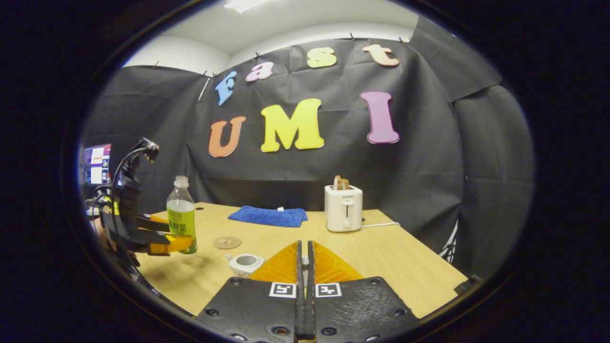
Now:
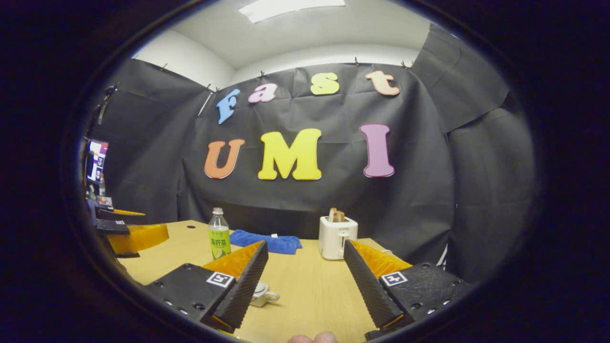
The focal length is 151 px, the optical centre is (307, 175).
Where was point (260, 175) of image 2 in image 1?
[263, 148]
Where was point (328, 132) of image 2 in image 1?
[328, 101]
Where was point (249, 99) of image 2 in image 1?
[247, 78]
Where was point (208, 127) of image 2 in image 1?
[209, 110]
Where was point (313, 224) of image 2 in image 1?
[319, 194]
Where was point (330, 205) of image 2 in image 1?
[335, 173]
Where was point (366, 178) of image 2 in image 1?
[370, 145]
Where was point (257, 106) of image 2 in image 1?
[255, 84]
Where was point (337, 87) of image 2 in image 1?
[334, 59]
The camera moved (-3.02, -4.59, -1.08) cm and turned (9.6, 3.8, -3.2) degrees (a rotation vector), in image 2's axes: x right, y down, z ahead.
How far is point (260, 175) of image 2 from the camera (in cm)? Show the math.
Same point in image 1: (263, 148)
Lens distortion: small
Corrected for the turn = (263, 148) rotated by (-9.6, -3.8, 3.2) degrees = (254, 171)
Shift in x = 254 - 260 = -6 px, too small to triangulate
Estimated depth ≈ 81.5 cm
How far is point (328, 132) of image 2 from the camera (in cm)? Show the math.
Same point in image 1: (328, 101)
Lens distortion: too large to triangulate
Estimated depth ≈ 78.9 cm
